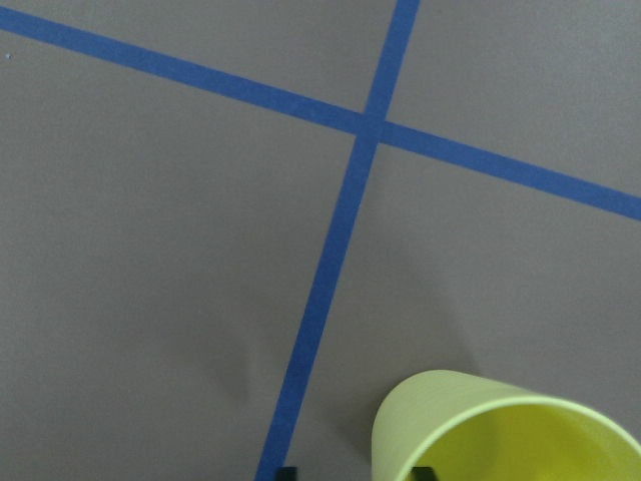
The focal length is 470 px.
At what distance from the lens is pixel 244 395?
19.5 cm

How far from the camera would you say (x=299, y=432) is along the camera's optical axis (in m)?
0.20

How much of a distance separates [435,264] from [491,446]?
7.8 cm

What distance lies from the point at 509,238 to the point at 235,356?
12.7 centimetres

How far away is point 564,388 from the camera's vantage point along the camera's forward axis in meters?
0.20

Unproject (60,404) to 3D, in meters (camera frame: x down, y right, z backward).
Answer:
(0.067, -0.108, -0.193)

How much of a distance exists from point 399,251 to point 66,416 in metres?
0.15

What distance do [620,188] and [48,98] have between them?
0.25 meters

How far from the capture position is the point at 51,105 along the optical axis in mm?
200

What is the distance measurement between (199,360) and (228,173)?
80mm

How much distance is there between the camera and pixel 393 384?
0.647 ft

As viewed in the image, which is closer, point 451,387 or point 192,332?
point 451,387

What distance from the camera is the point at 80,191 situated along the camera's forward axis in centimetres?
19.8

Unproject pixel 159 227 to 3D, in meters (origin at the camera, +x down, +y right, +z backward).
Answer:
(-0.007, -0.069, -0.198)

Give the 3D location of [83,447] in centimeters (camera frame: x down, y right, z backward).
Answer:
(8.5, -9.8, -19.2)

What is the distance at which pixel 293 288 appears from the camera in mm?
198

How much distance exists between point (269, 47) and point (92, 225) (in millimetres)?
108

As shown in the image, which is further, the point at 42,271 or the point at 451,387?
the point at 42,271

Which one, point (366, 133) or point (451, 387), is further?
point (366, 133)

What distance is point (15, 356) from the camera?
193mm

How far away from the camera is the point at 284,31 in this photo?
0.20m
